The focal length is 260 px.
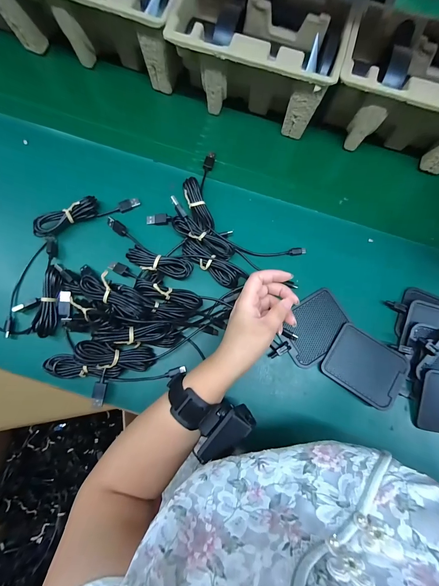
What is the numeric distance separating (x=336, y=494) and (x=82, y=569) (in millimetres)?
232

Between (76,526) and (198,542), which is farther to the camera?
(76,526)

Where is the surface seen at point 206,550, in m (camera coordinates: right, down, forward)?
(-0.009, 0.182, 0.185)

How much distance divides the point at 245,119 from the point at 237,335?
1.216 ft

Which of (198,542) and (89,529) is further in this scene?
(89,529)

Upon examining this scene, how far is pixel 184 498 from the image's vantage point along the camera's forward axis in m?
0.21

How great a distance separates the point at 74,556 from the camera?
0.23m

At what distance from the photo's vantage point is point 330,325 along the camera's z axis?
36.3 centimetres

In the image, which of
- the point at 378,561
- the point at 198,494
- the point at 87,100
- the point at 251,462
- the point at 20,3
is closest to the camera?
the point at 378,561

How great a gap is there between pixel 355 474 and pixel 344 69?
43.9 centimetres

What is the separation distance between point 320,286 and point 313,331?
0.07 meters

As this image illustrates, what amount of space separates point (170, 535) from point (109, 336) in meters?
0.19

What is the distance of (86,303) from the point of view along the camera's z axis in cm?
31.5

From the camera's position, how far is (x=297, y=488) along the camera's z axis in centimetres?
21.2

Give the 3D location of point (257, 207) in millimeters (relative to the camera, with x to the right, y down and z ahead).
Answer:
(58, -129, 395)

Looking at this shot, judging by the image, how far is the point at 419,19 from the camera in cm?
34.2

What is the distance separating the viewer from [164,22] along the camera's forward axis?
12.83 inches

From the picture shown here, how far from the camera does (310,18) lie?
0.34m

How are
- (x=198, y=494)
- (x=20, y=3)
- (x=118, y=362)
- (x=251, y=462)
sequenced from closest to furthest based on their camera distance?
(x=198, y=494) < (x=251, y=462) < (x=118, y=362) < (x=20, y=3)

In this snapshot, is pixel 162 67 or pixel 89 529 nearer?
pixel 89 529

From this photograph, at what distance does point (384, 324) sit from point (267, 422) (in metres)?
0.21

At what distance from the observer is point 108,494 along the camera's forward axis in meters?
0.27

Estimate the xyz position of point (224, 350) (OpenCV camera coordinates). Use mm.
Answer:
(5, 62, 283)
